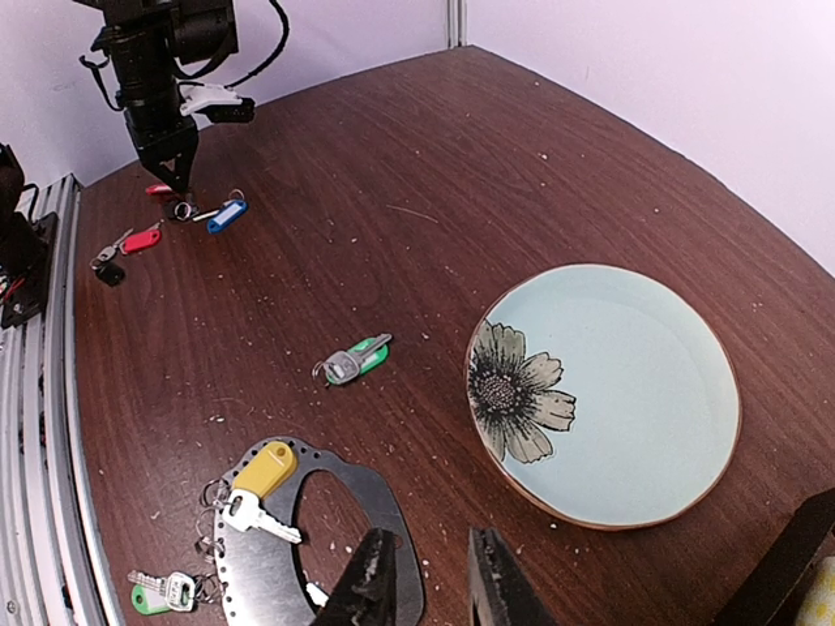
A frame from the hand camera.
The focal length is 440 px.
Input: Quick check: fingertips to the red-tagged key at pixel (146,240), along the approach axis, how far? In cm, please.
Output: 33.6 centimeters from the fingertips.
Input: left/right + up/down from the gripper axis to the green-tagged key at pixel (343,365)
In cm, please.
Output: In the tool frame, pointing the fingers straight at the green-tagged key at pixel (343,365) calls for a shift of 5.7 centimeters to the left and 6.9 centimeters down.
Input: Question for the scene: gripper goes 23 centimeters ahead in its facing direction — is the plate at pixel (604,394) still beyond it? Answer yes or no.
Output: no
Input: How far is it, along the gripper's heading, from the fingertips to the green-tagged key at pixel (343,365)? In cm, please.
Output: 20.1 centimeters more.
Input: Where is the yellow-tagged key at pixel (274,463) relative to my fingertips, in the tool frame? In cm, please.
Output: It's 9.5 centimeters to the left, 10.4 centimeters down and 13.6 centimeters forward.
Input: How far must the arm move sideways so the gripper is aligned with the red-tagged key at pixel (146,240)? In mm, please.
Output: It comes to 293 millimeters to the left.
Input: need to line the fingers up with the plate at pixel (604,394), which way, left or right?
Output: For the plate at pixel (604,394), it's right.
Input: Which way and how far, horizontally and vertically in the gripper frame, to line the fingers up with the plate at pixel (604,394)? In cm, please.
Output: The alignment correction needed for the plate at pixel (604,394) in gripper coordinates is 12.0 centimeters to the right and 7.5 centimeters down.
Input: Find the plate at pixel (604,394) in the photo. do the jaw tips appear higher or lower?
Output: The jaw tips are lower in the photo.
